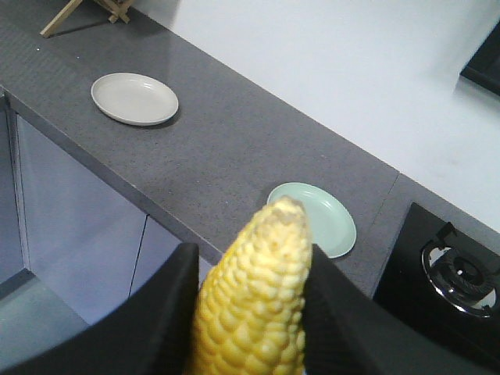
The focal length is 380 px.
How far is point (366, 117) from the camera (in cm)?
107.9
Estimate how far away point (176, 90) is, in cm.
103.8
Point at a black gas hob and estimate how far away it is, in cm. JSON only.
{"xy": [445, 282], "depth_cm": 80.1}
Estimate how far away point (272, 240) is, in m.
0.10
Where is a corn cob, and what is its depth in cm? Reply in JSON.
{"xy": [254, 313], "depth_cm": 9.5}
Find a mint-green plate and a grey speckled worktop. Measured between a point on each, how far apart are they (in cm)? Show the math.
Mint-green plate: at (332, 223), depth ≈ 84.1 cm
Grey speckled worktop: at (219, 149), depth ≈ 91.2 cm
Difference in the image plane ≈ 30.1 cm
Depth difference = 91.2 - 84.1 = 7.1 cm
Distance = √(difference in the image plane² + depth difference²) = √(30.1² + 7.1²) = 30.9 cm
